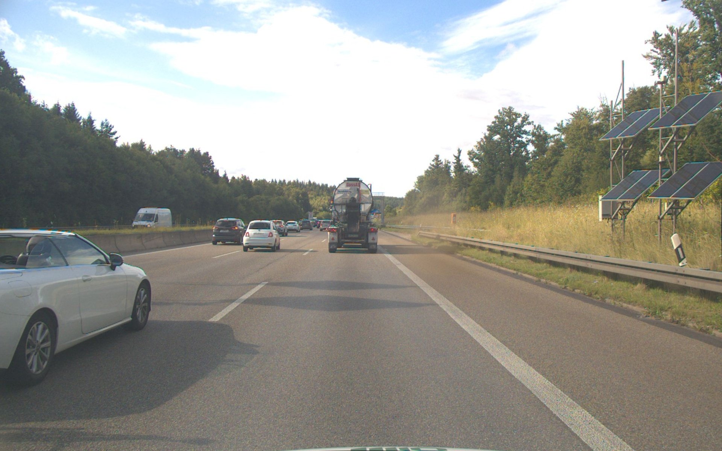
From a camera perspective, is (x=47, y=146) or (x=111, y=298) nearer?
(x=111, y=298)

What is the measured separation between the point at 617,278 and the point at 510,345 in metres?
7.36

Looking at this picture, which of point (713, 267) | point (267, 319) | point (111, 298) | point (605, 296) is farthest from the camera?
point (605, 296)

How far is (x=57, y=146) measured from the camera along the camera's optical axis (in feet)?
222

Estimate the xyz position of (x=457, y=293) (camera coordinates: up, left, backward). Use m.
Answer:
(-1.47, -1.95, -13.14)

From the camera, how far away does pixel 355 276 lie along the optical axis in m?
17.0

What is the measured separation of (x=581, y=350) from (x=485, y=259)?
16.5 meters

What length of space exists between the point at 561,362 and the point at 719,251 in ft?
23.8

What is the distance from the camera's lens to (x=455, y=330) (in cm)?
851

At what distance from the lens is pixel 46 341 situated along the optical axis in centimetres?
579

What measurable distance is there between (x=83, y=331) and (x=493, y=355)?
15.0 ft

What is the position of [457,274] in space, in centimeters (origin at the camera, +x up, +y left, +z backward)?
(-148, -265, -1778)

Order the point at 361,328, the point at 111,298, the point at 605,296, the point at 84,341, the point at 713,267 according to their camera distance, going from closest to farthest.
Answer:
the point at 84,341, the point at 111,298, the point at 361,328, the point at 713,267, the point at 605,296

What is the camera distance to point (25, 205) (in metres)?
60.1

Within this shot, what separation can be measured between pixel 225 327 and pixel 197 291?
187 inches

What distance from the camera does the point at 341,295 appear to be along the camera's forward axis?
1264 centimetres

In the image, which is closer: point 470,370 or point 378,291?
point 470,370

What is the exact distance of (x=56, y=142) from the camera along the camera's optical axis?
67625 millimetres

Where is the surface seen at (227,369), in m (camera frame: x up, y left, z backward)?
(-1.48, 1.47, -6.40)

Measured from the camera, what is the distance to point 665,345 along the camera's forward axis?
760 cm

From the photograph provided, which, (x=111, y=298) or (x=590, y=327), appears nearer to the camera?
(x=111, y=298)

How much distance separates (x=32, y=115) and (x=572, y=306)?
67.6 meters

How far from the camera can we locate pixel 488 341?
25.7ft
